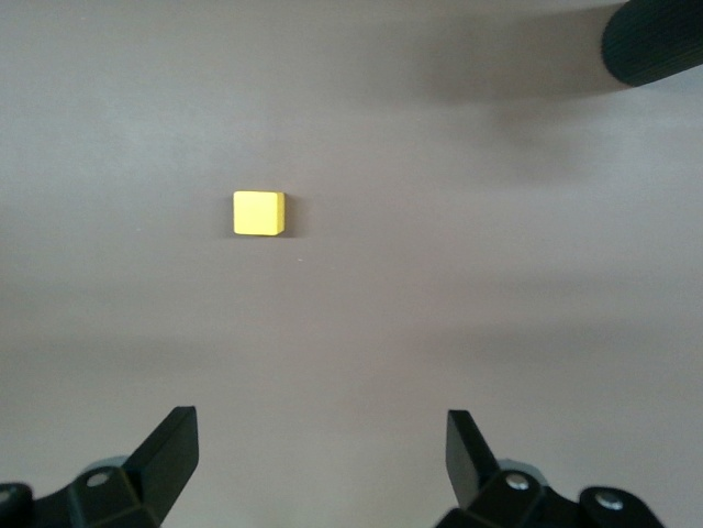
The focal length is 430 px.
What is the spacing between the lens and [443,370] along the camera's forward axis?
1.881ft

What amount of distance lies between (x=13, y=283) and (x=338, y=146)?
0.467 meters

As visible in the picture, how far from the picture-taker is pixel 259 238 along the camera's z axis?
54.5 cm

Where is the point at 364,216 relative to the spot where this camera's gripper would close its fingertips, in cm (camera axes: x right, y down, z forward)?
(2.3, -12.2, 37.5)

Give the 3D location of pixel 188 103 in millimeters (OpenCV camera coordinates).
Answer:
(-203, -198, 517)

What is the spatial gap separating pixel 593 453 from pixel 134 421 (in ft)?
2.124

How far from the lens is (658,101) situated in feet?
1.672

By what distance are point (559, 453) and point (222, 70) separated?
676 mm

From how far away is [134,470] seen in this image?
4.47 inches

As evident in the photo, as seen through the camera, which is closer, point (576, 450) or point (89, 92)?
point (89, 92)

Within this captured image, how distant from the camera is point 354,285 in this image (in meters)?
0.555

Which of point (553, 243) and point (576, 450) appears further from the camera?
point (576, 450)

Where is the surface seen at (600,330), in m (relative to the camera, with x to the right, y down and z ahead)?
(0.327, 0.086, 0.561)

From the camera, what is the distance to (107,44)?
50.5 centimetres

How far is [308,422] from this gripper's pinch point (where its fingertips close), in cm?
45.8

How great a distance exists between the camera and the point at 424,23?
49.8 centimetres

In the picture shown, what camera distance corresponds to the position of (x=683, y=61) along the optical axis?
1.330 ft

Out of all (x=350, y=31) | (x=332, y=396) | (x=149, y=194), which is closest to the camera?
(x=350, y=31)

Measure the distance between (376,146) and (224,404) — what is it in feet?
1.315

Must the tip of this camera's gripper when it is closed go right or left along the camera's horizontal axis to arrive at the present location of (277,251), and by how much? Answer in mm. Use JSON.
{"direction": "left", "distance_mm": 88}

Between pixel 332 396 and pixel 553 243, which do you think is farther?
pixel 332 396

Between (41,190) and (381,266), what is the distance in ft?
1.462

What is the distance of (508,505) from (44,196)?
2.081 ft

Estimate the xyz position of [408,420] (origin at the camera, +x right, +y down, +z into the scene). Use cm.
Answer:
(7.4, 21.4, 58.7)

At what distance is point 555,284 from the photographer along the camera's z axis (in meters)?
0.551

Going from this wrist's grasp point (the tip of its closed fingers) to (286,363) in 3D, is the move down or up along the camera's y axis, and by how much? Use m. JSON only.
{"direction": "down", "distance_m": 0.072}

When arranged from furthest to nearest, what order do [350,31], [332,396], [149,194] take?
[332,396] > [149,194] > [350,31]
